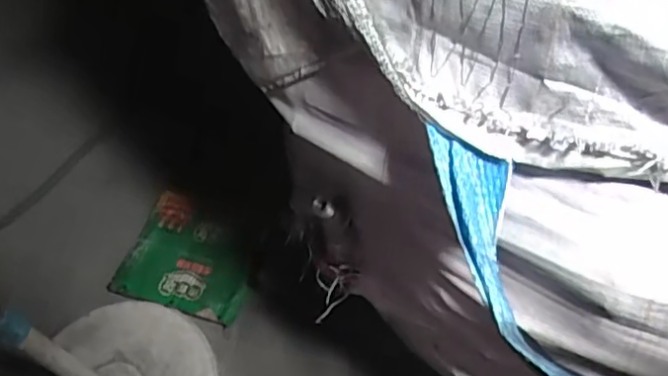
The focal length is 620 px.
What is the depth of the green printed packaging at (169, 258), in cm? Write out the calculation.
Edges: (138, 237), (243, 299)
Real size ≈ 26.8 cm
Size in the image = √((243 − 138)² + (299 − 237)²) = 122 px
Distance = focal length × real size / size in the image = 620 × 26.8 / 122 = 136.2 cm
